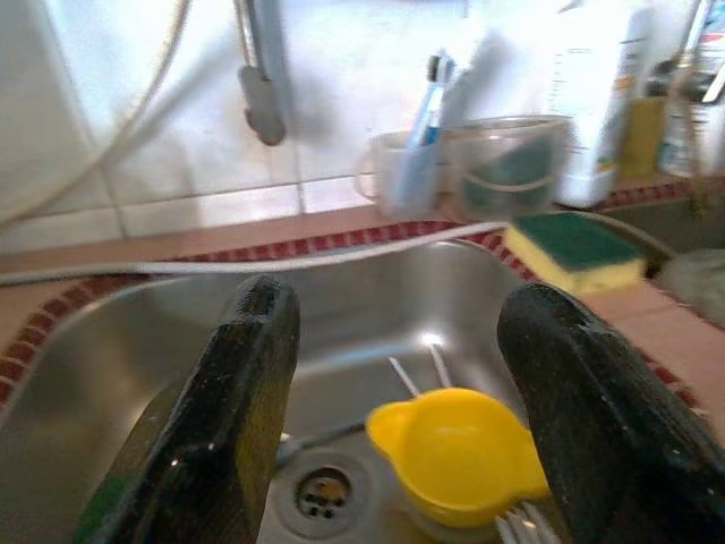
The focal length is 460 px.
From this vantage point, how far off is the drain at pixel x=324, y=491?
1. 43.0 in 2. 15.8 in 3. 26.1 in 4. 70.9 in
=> 2
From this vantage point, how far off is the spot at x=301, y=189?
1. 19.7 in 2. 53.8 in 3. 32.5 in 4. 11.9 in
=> 1
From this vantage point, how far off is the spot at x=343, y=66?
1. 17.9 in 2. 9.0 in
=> 1
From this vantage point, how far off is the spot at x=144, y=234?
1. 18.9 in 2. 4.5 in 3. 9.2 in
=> 1
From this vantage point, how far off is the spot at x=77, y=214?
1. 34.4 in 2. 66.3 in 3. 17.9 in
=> 3
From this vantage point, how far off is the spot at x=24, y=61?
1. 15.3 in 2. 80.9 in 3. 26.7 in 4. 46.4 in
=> 1
